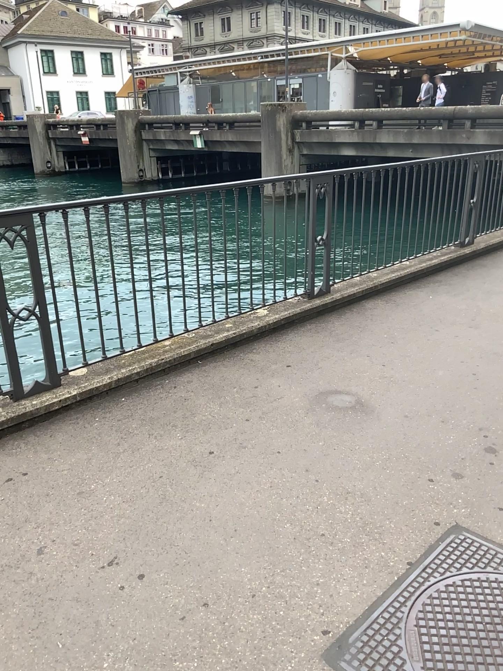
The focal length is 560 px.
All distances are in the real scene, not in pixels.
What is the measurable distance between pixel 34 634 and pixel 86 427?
4.27 feet

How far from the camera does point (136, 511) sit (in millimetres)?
2338

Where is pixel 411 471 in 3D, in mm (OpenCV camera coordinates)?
(737, 657, 2555)

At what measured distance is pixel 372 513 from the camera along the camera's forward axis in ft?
7.53

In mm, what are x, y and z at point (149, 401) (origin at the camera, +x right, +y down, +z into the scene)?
(-592, 427, 3268)

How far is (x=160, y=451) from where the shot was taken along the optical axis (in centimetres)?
276

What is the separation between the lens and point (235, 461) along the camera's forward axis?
2.66 m

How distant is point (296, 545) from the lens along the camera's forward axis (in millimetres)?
2137

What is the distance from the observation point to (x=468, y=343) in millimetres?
3998

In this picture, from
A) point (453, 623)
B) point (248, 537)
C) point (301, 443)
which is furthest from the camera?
point (301, 443)

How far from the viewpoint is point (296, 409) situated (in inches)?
124

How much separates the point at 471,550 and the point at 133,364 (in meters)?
2.26

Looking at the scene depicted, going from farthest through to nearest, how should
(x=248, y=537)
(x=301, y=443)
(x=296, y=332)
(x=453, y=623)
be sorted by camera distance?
(x=296, y=332) → (x=301, y=443) → (x=248, y=537) → (x=453, y=623)

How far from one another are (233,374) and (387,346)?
118cm

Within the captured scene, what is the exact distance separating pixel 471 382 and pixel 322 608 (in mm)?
2010

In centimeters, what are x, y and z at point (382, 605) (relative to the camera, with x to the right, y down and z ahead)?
(44, 92, 185)

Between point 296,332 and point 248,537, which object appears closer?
point 248,537

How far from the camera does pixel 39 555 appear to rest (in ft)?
6.91

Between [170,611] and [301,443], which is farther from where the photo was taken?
[301,443]

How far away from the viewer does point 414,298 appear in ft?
16.2

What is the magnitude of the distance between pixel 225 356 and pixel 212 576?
2.00 metres

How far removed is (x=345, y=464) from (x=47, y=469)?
4.61 feet
